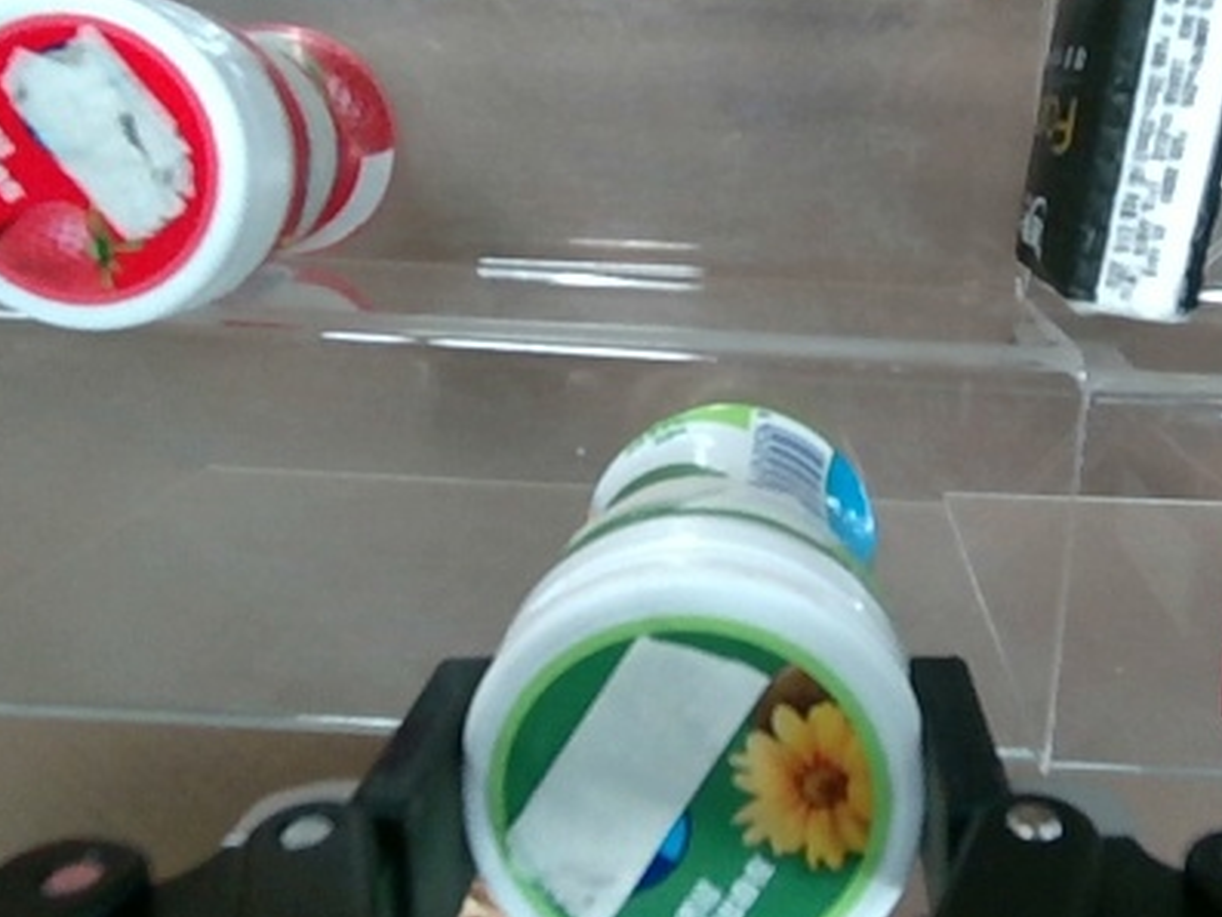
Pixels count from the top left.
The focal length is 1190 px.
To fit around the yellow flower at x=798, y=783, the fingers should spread 16 millimetres.
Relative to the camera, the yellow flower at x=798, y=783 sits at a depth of 134 millimetres.
